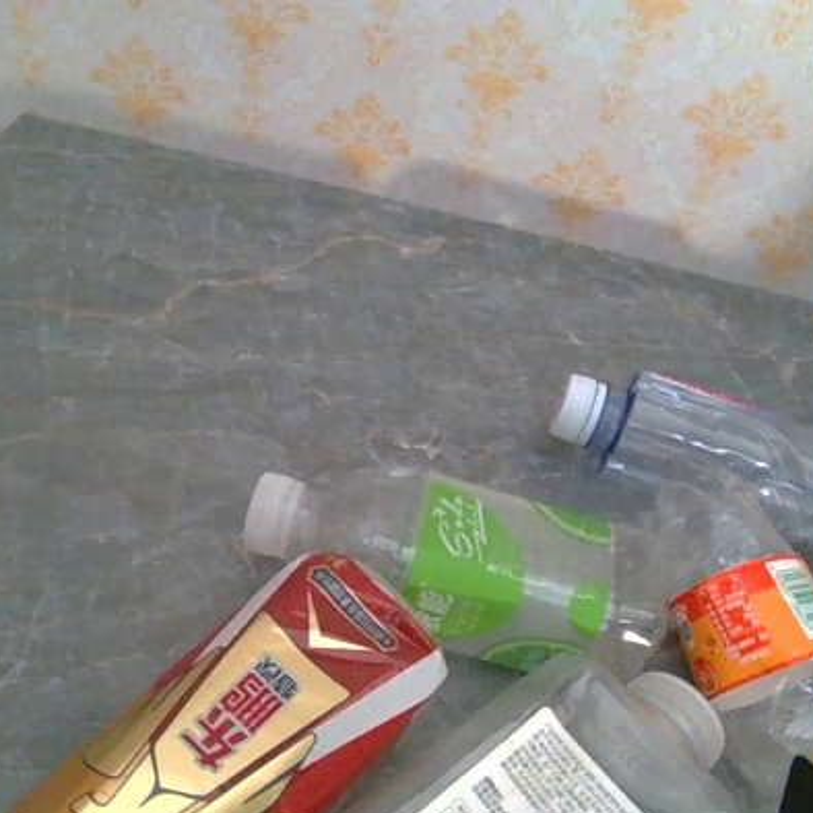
from the camera's view, the red-and-gold bottle @ (215, 774) is, relative to the green-labelled bottle @ (494, 568), on the left.
From the camera's view, relative to the orange-labelled bottle @ (762, 630), the red-and-gold bottle @ (215, 774) is on the left.
The answer for where the red-and-gold bottle @ (215, 774) is vertically in the image relative to the green-labelled bottle @ (494, 568) is down.
The vertical direction in the picture that takes the orange-labelled bottle @ (762, 630) to the red-and-gold bottle @ (215, 774) is down.
